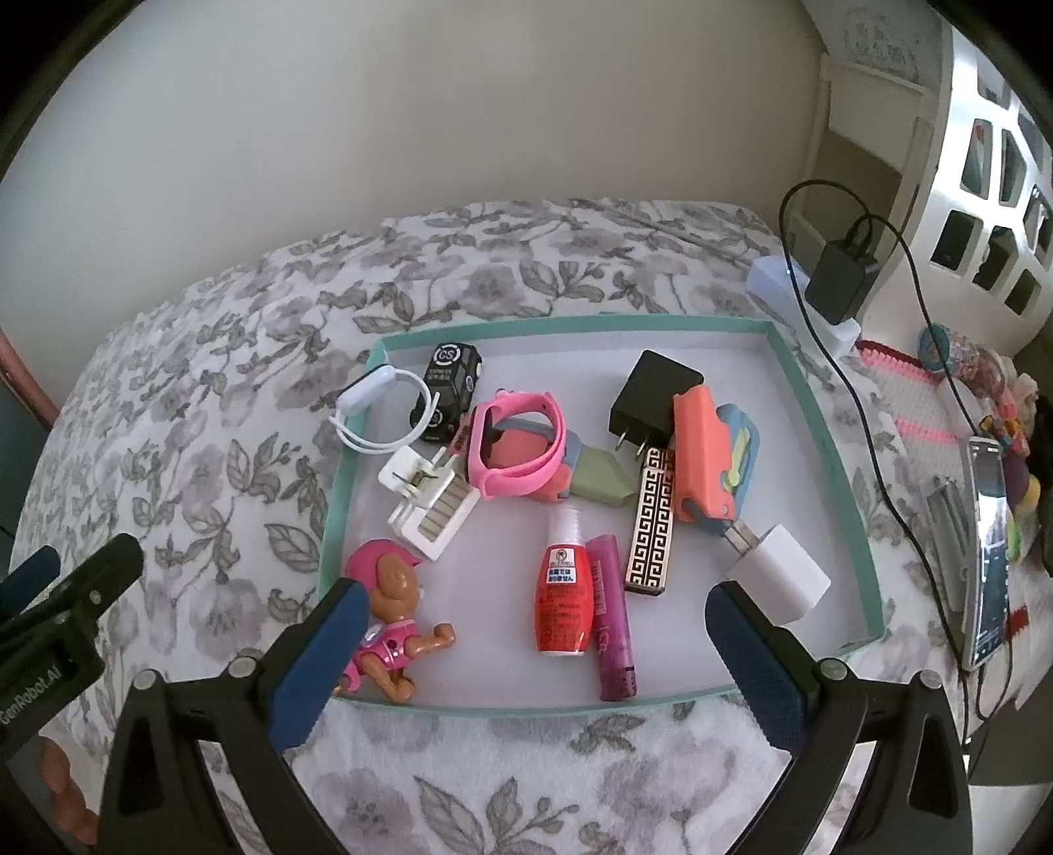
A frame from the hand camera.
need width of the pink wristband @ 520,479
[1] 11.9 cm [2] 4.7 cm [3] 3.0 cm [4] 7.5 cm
2
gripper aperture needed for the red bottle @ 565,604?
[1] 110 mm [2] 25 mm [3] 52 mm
2
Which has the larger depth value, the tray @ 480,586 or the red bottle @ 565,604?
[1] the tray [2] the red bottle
1
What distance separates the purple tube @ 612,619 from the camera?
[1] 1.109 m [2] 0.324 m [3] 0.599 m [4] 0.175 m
4
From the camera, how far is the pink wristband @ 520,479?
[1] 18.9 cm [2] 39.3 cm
1
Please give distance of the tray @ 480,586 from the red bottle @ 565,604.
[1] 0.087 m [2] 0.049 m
2
